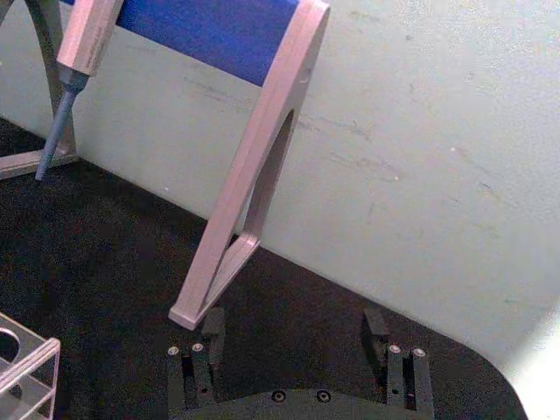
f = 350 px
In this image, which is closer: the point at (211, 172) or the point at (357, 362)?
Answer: The point at (357, 362)
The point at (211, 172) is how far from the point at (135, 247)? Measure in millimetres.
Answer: 137 millimeters
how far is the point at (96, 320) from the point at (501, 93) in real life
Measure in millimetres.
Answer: 422 millimeters
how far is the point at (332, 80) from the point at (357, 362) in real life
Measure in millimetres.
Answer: 291 millimeters
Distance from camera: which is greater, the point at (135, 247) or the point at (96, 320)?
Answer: The point at (135, 247)
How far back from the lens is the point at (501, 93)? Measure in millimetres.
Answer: 332 millimeters
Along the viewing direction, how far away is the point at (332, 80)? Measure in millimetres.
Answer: 368 millimeters
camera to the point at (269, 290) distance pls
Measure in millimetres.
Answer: 382 millimeters
